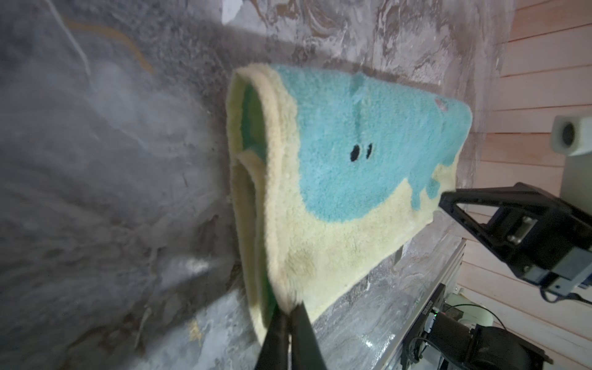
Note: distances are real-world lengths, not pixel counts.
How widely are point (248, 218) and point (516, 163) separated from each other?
0.70m

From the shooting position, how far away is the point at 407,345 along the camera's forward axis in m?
0.35

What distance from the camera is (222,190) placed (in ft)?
0.29

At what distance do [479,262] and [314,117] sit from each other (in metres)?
0.78

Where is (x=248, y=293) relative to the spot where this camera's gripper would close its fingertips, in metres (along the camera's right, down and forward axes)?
(-0.020, -0.004, 0.007)

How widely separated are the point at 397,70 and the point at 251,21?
0.424ft

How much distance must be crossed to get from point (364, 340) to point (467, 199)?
18.2 cm

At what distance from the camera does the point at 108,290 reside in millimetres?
69

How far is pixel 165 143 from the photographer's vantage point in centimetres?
7.2

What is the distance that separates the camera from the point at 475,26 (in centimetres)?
26.3

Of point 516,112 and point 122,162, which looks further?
point 516,112

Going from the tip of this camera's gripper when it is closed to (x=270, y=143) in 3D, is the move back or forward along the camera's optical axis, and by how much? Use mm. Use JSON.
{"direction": "back", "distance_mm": 21}

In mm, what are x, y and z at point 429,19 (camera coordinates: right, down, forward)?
(120, -138, 178)

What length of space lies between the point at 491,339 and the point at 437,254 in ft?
0.45

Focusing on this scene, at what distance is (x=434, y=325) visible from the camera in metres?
0.39

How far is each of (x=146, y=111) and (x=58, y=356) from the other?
0.08 metres

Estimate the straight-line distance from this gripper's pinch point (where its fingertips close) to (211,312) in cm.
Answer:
3.6

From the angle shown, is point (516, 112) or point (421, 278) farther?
point (516, 112)

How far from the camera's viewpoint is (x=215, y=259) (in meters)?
0.09

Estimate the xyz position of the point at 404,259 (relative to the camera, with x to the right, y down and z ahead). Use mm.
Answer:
(144, 83, 263)

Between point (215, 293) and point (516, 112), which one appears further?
point (516, 112)

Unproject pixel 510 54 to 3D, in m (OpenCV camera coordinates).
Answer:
(0.499, -0.288, 0.470)

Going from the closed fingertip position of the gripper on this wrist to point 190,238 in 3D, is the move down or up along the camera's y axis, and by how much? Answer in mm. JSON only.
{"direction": "up", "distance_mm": 33}

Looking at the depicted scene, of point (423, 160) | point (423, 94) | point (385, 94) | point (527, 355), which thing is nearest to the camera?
point (385, 94)

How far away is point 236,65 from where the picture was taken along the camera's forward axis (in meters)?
0.08

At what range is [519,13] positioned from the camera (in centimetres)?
45.0

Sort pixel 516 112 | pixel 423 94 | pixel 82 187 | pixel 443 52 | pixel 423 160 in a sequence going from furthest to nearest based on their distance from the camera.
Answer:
pixel 516 112 > pixel 443 52 > pixel 423 160 > pixel 423 94 > pixel 82 187
